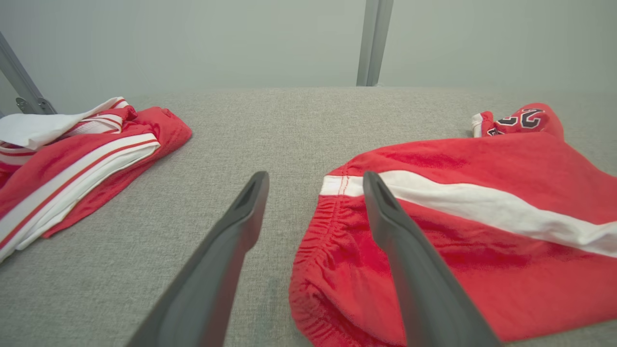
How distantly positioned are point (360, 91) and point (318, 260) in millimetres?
323

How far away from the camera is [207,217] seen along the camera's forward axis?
0.615 ft

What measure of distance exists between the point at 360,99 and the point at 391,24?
0.419 meters

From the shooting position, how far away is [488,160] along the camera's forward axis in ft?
0.563

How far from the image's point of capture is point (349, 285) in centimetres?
12.0

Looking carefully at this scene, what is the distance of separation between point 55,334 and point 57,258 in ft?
0.189

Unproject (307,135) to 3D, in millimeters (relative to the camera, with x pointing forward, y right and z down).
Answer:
(269, -1, -35)

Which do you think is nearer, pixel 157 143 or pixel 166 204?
pixel 166 204

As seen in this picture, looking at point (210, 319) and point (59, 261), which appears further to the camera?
point (59, 261)

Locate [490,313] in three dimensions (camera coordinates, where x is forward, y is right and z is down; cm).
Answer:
(12.5, 10.1, 8.1)

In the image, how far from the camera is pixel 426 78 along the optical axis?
0.720 m

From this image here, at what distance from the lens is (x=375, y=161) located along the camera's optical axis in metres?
0.164

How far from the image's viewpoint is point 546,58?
0.690 metres

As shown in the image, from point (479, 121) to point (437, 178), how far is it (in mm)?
149

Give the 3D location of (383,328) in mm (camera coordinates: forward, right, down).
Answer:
(109, 35, 77)

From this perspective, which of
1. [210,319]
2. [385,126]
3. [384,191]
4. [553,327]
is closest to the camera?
[210,319]

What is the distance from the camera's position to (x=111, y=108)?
256 mm

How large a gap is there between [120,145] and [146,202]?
0.060 metres

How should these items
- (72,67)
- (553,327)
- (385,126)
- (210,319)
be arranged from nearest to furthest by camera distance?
(210,319), (553,327), (385,126), (72,67)

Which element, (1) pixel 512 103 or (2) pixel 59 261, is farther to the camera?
(1) pixel 512 103

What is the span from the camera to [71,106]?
698mm

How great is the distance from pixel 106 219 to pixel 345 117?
10.39 inches

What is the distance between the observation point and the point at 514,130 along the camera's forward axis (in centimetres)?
20.2
